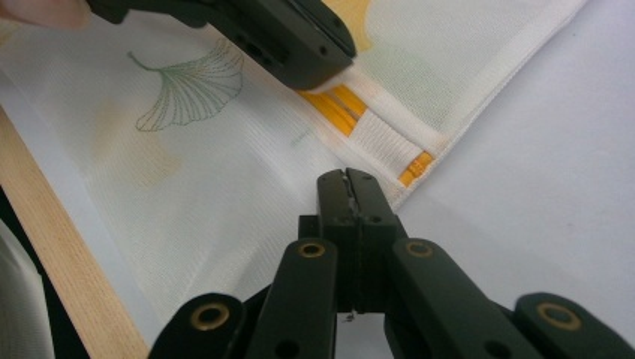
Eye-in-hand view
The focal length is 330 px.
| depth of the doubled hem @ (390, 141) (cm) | 9.9 |
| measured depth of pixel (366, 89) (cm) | 11.8 |
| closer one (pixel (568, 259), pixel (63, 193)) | pixel (568, 259) |
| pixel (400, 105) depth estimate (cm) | 11.4 |
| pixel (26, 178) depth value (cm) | 17.3 |
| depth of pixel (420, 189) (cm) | 9.9 |
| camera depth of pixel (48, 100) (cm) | 16.1 |
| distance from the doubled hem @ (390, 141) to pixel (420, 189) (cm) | 1.7 |
